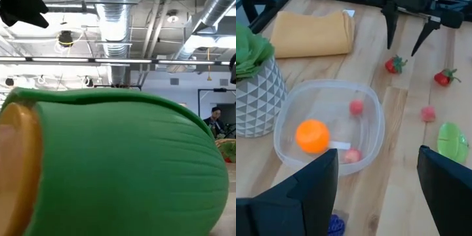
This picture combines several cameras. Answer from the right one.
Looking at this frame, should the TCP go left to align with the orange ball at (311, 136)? Yes
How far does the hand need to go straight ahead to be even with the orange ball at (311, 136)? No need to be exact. Only counting the approach direction, the orange ball at (311, 136) is forward of the fingertip plane by 20 centimetres.
